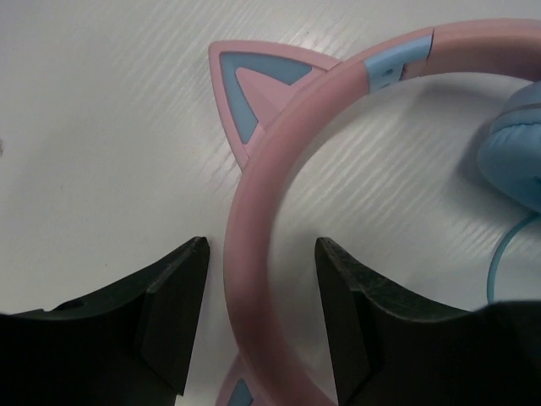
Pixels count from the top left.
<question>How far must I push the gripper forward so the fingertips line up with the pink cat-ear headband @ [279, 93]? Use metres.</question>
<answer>0.026 m</answer>
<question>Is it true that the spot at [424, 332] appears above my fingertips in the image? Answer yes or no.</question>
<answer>no</answer>
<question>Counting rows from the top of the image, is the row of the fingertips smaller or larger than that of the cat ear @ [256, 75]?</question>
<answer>larger</answer>
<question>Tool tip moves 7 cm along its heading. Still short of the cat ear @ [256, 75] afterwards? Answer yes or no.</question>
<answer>no</answer>
